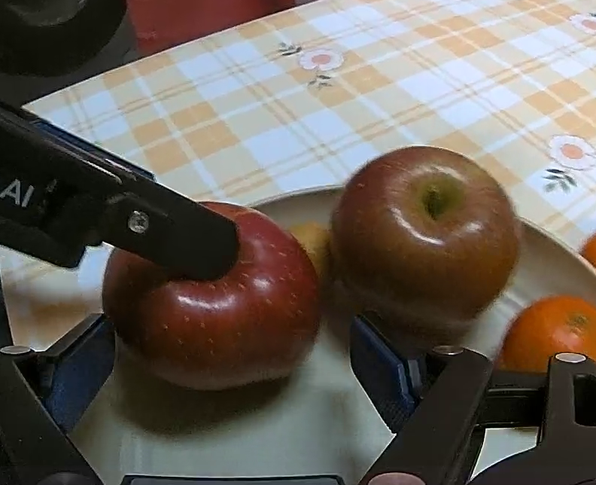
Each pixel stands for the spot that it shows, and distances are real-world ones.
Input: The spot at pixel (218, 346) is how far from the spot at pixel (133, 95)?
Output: It comes to 0.248m.
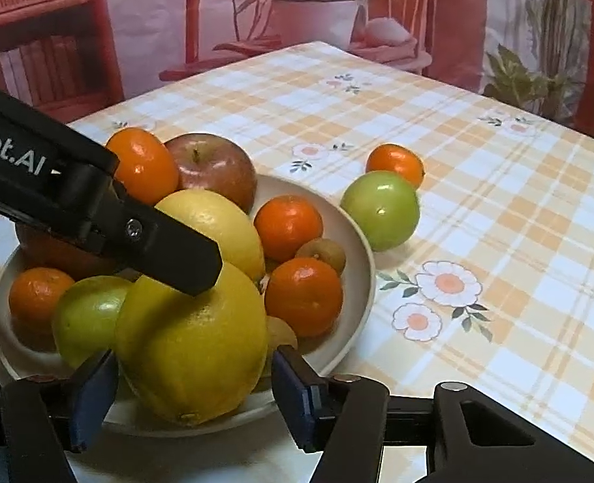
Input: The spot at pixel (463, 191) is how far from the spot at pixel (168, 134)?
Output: It comes to 0.258m.
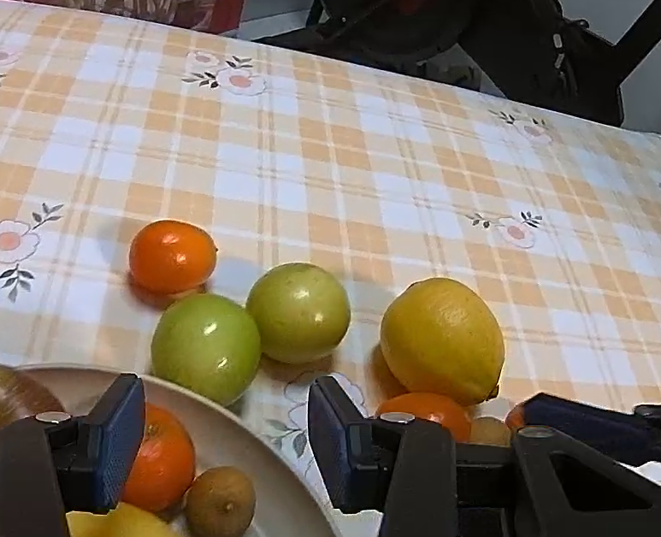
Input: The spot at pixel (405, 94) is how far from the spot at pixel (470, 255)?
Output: It comes to 0.186m.
